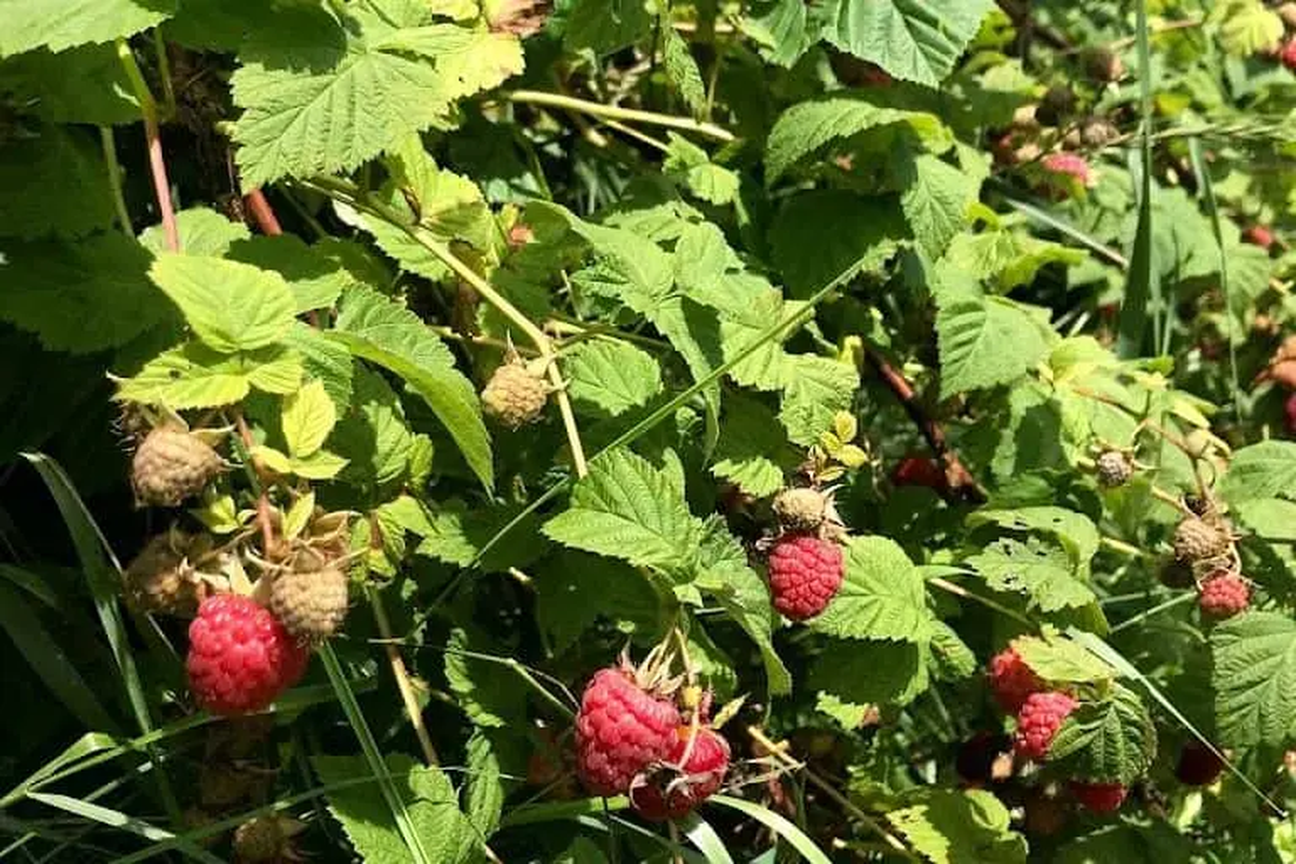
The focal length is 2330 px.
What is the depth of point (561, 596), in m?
0.444
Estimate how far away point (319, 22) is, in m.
0.414
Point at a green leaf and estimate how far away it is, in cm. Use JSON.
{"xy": [417, 368], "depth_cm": 38.6}
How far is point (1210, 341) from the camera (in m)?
0.663
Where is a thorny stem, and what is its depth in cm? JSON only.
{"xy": [486, 292], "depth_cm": 43.3}
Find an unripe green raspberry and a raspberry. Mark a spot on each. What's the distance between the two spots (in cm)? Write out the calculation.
Unripe green raspberry: pixel (172, 466), depth ≈ 34.5 cm
Raspberry: pixel (621, 731), depth ≈ 37.9 cm
Difference across the image ≈ 7.9 cm
Depth difference = 37.9 - 34.5 = 3.4 cm
Distance = √(difference across the image² + depth difference²) = √(7.9² + 3.4²) = 8.6 cm
